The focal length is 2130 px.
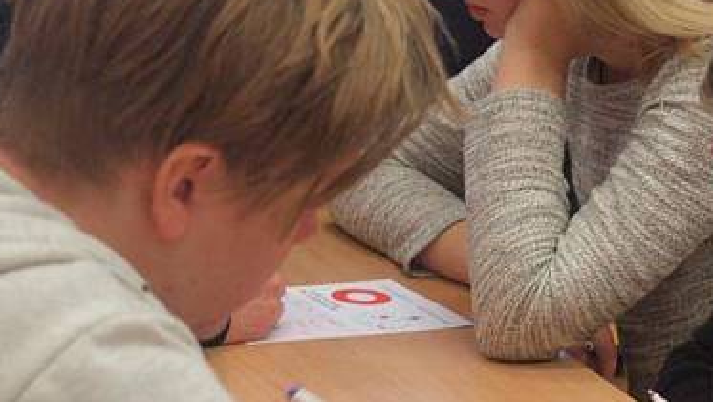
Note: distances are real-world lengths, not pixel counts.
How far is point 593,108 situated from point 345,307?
1.34 feet

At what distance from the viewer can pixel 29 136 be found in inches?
50.3

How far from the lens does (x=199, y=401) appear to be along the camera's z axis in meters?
1.13

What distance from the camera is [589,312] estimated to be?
234 centimetres

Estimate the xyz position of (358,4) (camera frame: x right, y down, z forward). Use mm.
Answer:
(1, -117, 1275)

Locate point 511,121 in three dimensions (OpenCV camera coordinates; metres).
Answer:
(0.18, -0.09, 2.48)

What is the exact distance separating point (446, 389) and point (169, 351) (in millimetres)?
1113

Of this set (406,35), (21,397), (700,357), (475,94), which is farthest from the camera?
(475,94)

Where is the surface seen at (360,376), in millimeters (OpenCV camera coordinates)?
(4, 184, 2245)

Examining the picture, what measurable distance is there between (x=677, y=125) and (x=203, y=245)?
116 cm

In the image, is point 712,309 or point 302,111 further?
point 712,309

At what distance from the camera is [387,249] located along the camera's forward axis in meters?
2.72

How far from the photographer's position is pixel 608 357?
8.29 feet

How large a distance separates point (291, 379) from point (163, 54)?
1032 millimetres

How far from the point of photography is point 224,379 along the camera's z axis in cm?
220

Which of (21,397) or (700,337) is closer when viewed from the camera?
(21,397)

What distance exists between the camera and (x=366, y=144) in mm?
1288

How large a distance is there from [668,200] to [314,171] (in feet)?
3.71

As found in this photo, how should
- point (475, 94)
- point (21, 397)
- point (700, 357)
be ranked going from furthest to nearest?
point (475, 94), point (700, 357), point (21, 397)

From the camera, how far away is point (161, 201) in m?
1.26

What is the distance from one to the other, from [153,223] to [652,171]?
1174mm

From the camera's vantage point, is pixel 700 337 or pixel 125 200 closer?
pixel 125 200

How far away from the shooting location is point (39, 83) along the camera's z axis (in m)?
1.28
